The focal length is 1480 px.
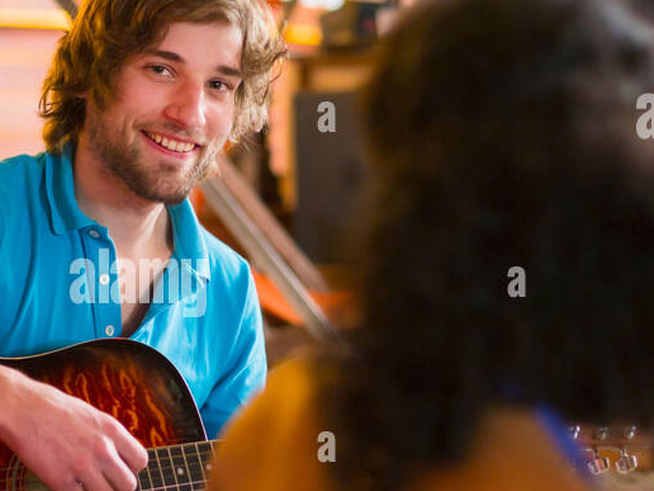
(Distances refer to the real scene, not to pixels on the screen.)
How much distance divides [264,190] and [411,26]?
451 cm

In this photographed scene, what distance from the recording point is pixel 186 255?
2.04 metres

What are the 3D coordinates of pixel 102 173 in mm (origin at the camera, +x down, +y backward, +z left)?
(-100, -2027, 308)

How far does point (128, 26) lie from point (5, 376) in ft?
1.84

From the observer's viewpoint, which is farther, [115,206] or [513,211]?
[115,206]

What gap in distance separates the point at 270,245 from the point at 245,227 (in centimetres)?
4

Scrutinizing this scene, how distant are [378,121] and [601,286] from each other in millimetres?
164

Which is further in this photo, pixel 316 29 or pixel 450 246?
pixel 316 29

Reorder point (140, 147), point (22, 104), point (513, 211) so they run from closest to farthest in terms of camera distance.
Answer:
point (513, 211) → point (140, 147) → point (22, 104)

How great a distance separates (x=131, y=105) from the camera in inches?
78.2

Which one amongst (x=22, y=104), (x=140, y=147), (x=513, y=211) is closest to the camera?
(x=513, y=211)

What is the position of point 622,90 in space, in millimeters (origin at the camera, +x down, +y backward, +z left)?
(-85, -865, -163)

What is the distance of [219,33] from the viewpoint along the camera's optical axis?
2.03 metres

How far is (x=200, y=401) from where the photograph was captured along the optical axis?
6.73 ft

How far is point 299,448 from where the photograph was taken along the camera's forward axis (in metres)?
0.95

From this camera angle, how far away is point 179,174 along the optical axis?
199 cm

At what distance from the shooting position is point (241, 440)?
0.99 m

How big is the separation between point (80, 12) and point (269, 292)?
1.49 metres

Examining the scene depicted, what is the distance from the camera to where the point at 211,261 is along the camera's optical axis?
6.80ft

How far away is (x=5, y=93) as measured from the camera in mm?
5473

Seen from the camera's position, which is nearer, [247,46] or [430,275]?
[430,275]

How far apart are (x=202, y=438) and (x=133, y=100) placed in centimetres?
48

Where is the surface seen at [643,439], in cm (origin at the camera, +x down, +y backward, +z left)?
(24, -186, -38)
